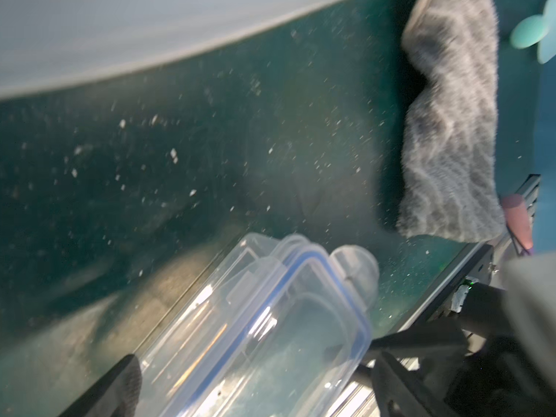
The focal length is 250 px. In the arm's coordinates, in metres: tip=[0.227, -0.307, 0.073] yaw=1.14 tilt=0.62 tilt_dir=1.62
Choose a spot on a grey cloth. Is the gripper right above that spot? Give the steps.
Grey cloth: at (451, 112)
Going straight down, the gripper lands at: (202, 293)
Error right in the image ≈ 0.186 m
Error up in the image ≈ 0.104 m
Image right, in the arm's axes = (cos(yaw), sin(yaw)) = (cos(1.14), sin(1.14)) = (0.418, 0.909)
Image up, in the arm's axes = (-sin(yaw), cos(yaw)) = (-0.909, 0.418)
Move = error right × image right + error up × image up = 0.186 × (0.418, 0.909) + 0.104 × (-0.909, 0.418) = (-0.017, 0.213) m
Target = tip + move = (0.227, -0.307) + (-0.017, 0.213) = (0.210, -0.094) m
Length of the move = √((-0.017)² + 0.213²) = 0.214 m
Lined up (within 0.02 m)? 0.214 ≥ 0.02, so no
